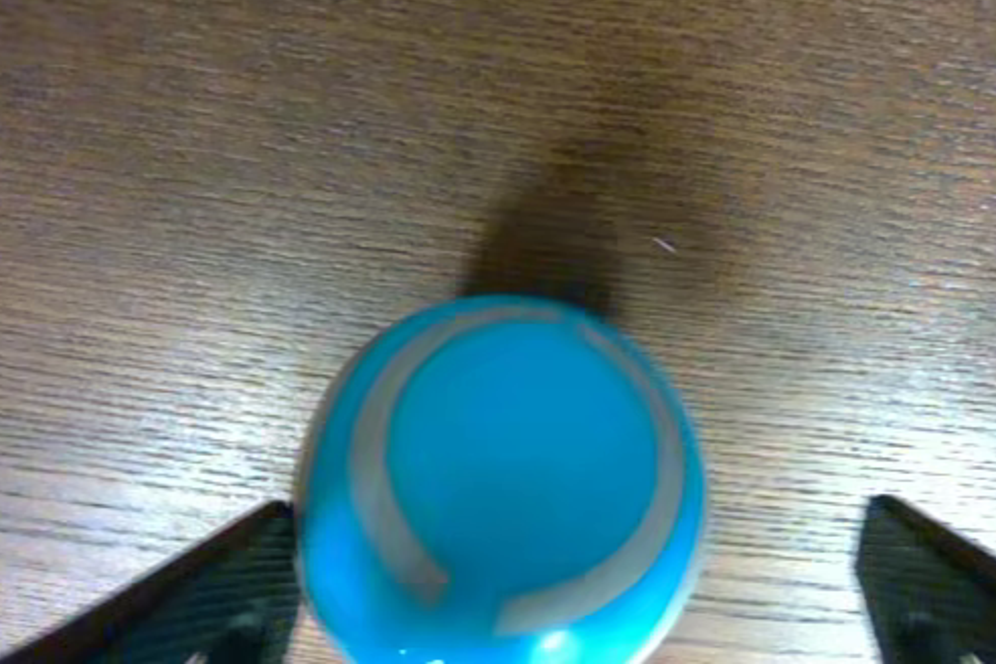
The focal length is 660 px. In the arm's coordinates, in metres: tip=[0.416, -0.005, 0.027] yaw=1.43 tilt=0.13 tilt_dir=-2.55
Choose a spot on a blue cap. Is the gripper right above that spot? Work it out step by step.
Blue cap: pixel (501, 494)
Spot straight below the gripper: (580, 534)
Offset right in the image ≈ -0.007 m
Offset up in the image ≈ 0.017 m
Image right, in the arm's axes = (cos(yaw), sin(yaw)) = (cos(1.43), sin(1.43)) = (0.140, 0.990)
Image up, in the arm's axes = (-sin(yaw), cos(yaw)) = (-0.990, 0.140)
Move = offset right × image right + offset up × image up = -0.007 × (0.140, 0.990) + 0.017 × (-0.990, 0.140) = (-0.018, -0.005) m
Goal = tip + move = (0.416, -0.005) + (-0.018, -0.005) = (0.398, -0.010) m
Length of the move = √((-0.018)² + (-0.005)²) = 0.019 m
Lined up (within 0.02 m)? 0.019 < 0.02, so yes
